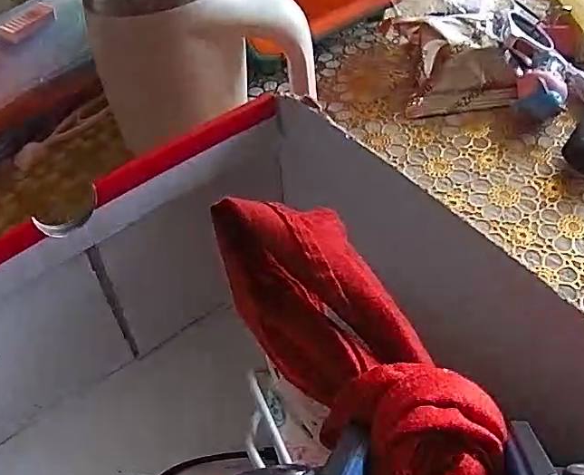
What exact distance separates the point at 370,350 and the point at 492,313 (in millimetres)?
98

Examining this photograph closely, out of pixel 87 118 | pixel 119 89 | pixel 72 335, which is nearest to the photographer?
pixel 72 335

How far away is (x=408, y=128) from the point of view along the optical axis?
1.475ft

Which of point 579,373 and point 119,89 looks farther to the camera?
point 119,89

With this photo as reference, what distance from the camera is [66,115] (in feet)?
1.576

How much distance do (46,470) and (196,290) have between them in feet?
0.380

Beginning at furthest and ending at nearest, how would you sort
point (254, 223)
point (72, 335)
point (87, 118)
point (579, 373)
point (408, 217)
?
point (87, 118)
point (72, 335)
point (408, 217)
point (579, 373)
point (254, 223)

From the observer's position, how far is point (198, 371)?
32.8 centimetres

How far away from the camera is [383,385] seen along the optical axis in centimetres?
13.3

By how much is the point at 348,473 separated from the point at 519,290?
0.135 metres

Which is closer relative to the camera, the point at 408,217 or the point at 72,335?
the point at 408,217

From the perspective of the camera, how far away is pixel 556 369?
22.1 cm

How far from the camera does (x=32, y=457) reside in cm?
30.2

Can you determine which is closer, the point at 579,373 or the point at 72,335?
the point at 579,373

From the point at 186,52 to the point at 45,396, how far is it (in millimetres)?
191

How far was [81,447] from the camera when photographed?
30.4 cm

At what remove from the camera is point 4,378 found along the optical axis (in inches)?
11.28

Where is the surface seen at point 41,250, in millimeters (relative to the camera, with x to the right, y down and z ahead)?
(-102, 4, 262)

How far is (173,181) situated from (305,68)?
14.1cm

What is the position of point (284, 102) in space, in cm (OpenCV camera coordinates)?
(-0.4, -5.9, 29.8)

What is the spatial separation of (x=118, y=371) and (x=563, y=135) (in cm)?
32.2

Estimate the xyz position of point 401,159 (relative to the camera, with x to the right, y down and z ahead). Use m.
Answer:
(0.069, -0.050, 0.429)

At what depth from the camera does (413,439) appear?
121 mm
